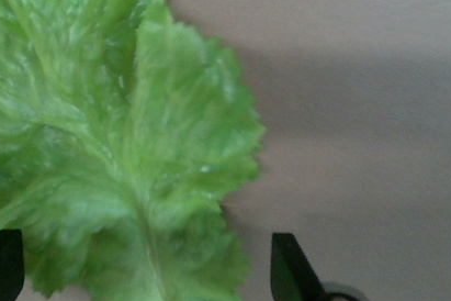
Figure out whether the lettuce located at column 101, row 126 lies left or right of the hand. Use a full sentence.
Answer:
The lettuce located at column 101, row 126 lies to the gripper's left.
